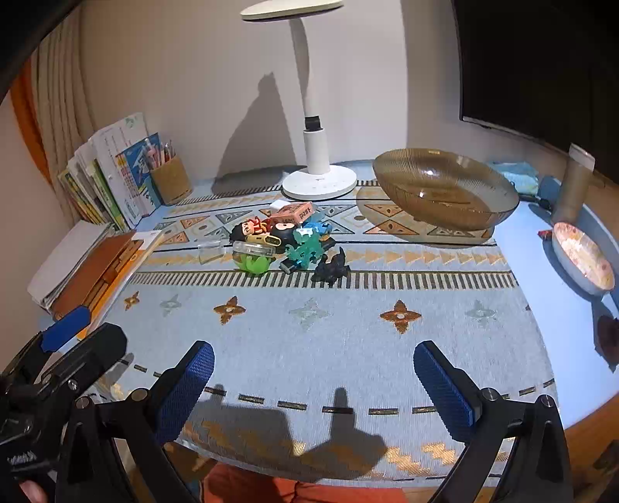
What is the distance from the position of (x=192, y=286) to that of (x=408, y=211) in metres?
0.344

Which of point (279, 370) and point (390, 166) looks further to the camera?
point (390, 166)

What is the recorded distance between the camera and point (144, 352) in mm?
246

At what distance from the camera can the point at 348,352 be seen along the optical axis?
225mm

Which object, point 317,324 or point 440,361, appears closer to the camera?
point 440,361

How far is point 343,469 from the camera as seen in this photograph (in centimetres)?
14.5

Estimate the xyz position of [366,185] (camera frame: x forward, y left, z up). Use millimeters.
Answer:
(469, -115, 185)

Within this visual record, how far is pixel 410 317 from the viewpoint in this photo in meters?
0.242

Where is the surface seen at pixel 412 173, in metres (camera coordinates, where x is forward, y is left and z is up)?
(0.434, -0.211, 0.207)

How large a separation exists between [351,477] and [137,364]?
278mm

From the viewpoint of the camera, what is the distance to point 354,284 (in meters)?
0.285

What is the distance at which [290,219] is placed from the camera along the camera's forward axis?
342 millimetres

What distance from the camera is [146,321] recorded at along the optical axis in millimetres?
282

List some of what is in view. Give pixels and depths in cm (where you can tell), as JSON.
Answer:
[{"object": "pink box", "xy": [295, 213], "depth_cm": 33.5}, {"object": "bench", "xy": [348, 332], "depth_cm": 24.1}, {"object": "dark-haired doll", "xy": [247, 228], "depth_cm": 35.8}, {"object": "white lamp", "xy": [318, 154], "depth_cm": 46.4}, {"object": "amber glass bowl", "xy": [444, 190]}]

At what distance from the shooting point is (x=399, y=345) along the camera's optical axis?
0.221 m

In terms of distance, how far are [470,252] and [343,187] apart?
0.860ft

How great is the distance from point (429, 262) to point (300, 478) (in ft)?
0.951

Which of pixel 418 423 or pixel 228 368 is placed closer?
pixel 418 423
